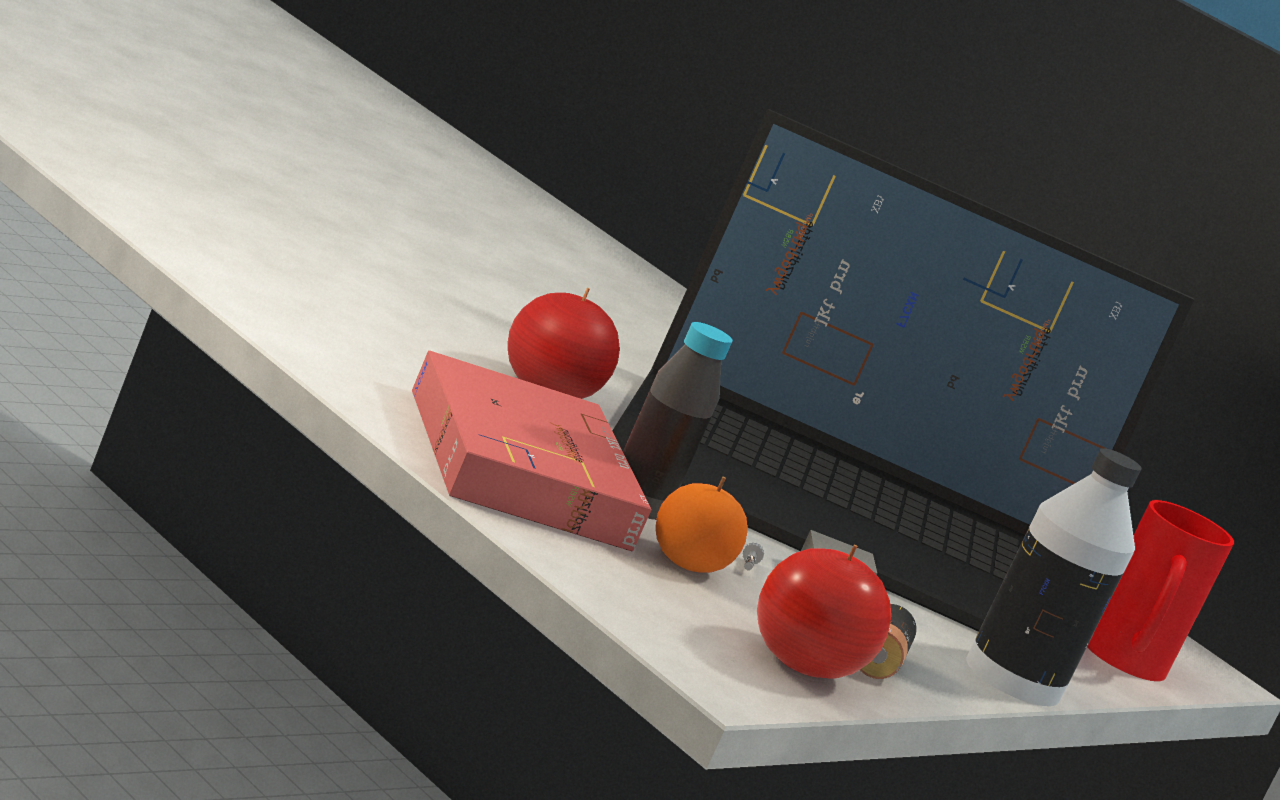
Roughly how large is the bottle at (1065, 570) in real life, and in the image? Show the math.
Real size ≈ 17.7 cm
Edge pixels: (1006, 693), (1122, 455)
Size in the image = √((1122 − 1006)² + (693 − 455)²) = 265 px
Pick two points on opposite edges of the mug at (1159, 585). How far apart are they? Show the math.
Real size ≈ 12.9 cm
Edge pixels: (1119, 668), (1196, 513)
Size in the image = √((1196 − 1119)² + (668 − 513)²) = 173 px
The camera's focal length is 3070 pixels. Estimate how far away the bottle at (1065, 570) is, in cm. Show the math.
Depth = focal length × real size ÷ size in the image = 3070 × 17.7 ÷ 265 = 205.1 cm
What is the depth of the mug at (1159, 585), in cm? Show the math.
Depth = focal length × real size ÷ size in the image = 3070 × 12.9 ÷ 173 = 228.9 cm
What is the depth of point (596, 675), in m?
1.867
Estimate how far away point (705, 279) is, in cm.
237.0
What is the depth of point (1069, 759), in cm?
261.3
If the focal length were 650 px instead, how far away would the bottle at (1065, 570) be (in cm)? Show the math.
Depth = focal length × real size ÷ size in the image = 650 × 17.7 ÷ 265 = 43.4 cm
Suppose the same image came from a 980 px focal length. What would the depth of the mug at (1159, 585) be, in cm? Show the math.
Depth = focal length × real size ÷ size in the image = 980 × 12.9 ÷ 173 = 73.1 cm
